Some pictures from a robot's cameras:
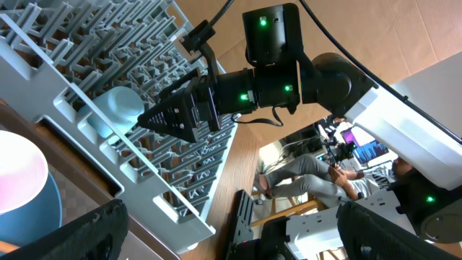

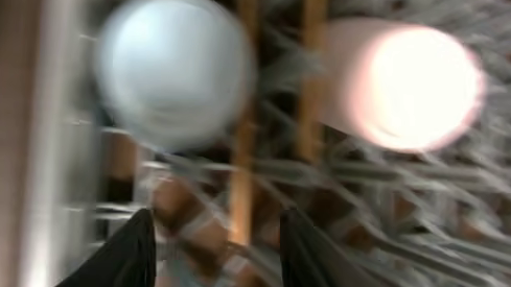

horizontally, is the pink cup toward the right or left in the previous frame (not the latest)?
Left.
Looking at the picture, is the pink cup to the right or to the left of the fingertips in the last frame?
Right.
